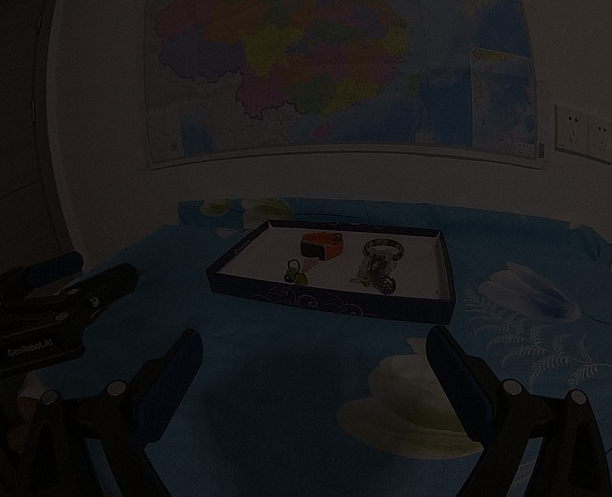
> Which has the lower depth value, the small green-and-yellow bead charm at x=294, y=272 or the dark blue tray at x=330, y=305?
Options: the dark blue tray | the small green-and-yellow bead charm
the dark blue tray
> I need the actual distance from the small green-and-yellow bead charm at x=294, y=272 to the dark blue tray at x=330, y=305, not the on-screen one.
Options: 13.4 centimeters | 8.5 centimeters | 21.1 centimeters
8.5 centimeters
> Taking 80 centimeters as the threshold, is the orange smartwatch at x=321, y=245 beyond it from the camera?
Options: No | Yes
No
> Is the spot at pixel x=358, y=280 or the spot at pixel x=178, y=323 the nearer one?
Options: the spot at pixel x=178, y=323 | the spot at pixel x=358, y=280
the spot at pixel x=178, y=323
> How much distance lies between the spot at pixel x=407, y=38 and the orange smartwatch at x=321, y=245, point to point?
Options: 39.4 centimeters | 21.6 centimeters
39.4 centimeters
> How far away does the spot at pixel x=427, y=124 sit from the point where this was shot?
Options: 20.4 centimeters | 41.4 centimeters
41.4 centimeters
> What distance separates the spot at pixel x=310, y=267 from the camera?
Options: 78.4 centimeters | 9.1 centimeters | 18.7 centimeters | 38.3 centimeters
38.3 centimeters
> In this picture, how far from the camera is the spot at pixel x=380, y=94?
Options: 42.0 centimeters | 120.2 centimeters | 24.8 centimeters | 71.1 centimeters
42.0 centimeters
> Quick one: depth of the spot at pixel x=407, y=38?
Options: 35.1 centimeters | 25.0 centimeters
35.1 centimeters
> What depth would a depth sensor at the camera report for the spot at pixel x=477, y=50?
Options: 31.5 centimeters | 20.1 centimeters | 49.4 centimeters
31.5 centimeters
